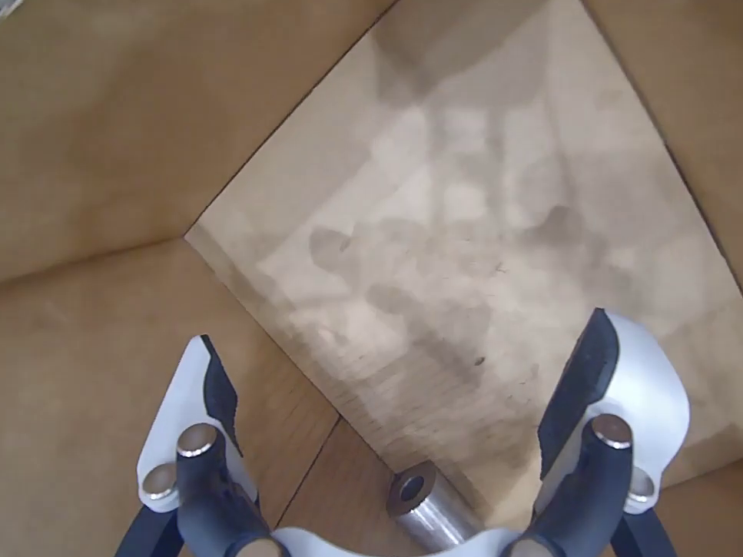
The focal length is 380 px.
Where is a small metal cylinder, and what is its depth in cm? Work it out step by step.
Position in the image: (431, 508)
Opposite edges: (403, 529), (455, 489)
Apparent span = √((455 - 403)² + (529 - 489)²) = 66 px
Actual span ≈ 3.6 cm
Depth = focal length × actual span / apparent span = 380 × 3.6 / 66 = 20.7 cm
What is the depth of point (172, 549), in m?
0.079
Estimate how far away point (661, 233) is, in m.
0.168
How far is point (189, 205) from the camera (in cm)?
18.8
